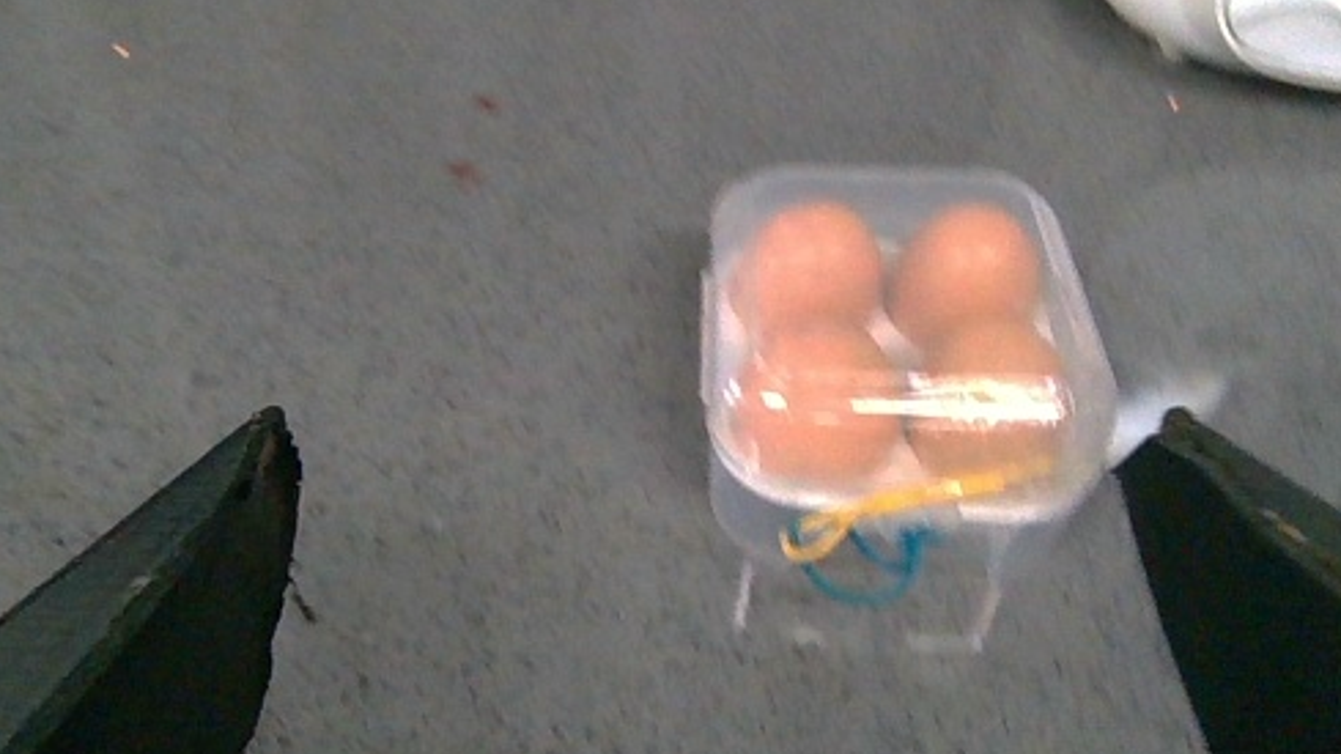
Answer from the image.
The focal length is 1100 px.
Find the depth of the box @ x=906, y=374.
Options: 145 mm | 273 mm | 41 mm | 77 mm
273 mm

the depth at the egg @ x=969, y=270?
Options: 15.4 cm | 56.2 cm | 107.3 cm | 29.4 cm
29.4 cm

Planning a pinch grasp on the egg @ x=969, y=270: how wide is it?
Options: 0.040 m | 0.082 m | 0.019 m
0.040 m

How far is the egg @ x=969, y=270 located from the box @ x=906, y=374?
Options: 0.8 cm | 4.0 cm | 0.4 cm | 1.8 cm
4.0 cm

